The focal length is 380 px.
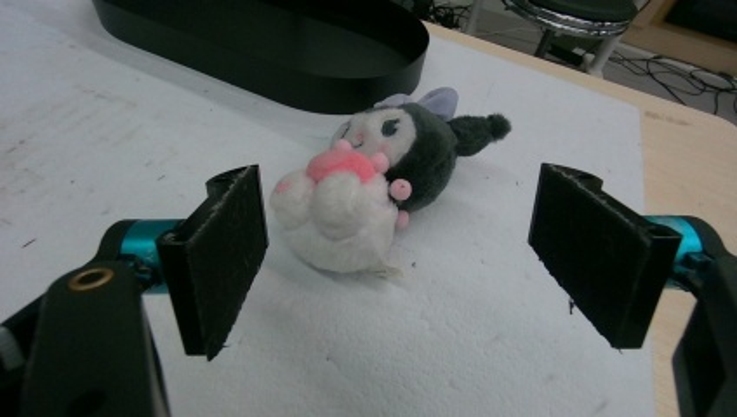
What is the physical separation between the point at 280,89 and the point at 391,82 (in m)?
0.078

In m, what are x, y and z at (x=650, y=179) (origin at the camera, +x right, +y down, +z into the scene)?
(0.204, -0.020, 0.271)

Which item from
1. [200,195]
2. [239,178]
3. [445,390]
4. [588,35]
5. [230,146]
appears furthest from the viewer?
[588,35]

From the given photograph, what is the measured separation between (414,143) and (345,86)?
101 millimetres

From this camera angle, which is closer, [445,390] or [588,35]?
[445,390]

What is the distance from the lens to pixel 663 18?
6.266 feet

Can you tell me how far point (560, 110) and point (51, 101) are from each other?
37.0 centimetres

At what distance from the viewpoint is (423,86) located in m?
0.307

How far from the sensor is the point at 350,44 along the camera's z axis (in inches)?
13.34

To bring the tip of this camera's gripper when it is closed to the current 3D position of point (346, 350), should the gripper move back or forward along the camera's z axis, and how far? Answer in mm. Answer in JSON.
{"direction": "forward", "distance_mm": 49}

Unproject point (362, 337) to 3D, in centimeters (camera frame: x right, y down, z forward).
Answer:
(-0.2, 5.7, 16.5)

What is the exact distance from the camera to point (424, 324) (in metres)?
0.173

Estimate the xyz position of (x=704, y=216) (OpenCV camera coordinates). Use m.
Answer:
(0.225, 0.006, 0.250)

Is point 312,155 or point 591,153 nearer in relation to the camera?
point 312,155

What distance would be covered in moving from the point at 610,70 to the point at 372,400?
6.910 ft

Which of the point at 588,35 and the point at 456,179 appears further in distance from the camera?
the point at 588,35

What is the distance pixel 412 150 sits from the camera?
17.3 centimetres

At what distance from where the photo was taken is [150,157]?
221 mm

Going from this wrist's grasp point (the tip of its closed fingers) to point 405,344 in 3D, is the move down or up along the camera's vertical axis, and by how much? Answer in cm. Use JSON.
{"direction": "down", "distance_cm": 5.3}

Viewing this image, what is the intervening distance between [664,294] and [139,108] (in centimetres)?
33.4

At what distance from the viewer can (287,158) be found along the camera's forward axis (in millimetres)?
234

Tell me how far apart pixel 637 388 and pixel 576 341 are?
0.094 ft

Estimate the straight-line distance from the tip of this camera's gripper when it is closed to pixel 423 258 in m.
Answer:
0.089

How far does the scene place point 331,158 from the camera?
0.164 m

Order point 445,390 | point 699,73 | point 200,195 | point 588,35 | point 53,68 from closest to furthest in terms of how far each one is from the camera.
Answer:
1. point 445,390
2. point 200,195
3. point 53,68
4. point 588,35
5. point 699,73

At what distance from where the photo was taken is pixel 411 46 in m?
0.328

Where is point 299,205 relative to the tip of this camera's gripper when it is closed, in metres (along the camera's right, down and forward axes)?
(-0.037, -0.007, 0.045)
